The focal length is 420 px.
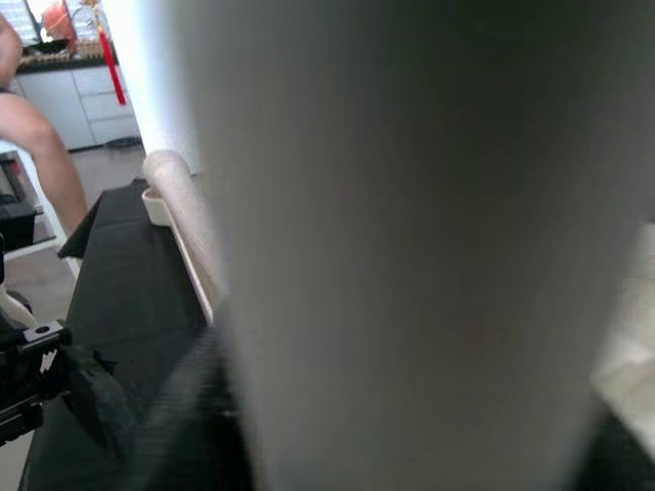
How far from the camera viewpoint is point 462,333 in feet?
0.169

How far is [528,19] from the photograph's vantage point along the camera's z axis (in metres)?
0.038

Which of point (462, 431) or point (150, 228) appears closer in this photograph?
point (462, 431)

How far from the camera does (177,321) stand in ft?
1.161

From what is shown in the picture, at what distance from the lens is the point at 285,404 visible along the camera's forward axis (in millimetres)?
59

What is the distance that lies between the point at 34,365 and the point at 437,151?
24.8cm

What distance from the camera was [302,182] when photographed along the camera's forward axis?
48 millimetres

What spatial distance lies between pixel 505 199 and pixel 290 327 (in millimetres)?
30

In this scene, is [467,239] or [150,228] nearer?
[467,239]

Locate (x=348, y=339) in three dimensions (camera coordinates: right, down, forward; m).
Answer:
(0.002, 0.012, 0.053)

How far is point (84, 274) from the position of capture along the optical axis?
17.39 inches

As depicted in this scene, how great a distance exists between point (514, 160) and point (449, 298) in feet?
0.057

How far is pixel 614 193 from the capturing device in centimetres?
4.5

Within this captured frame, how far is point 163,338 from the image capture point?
33.3cm

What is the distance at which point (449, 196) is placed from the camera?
0.148 ft

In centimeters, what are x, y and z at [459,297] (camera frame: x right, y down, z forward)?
(1.5, 0.7, 5.0)

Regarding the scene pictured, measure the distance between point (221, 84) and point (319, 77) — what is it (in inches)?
0.48

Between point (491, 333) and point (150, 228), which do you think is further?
point (150, 228)

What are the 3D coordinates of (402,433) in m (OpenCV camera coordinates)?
(0.010, 0.027, 0.058)

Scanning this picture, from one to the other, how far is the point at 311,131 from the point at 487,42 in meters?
0.020
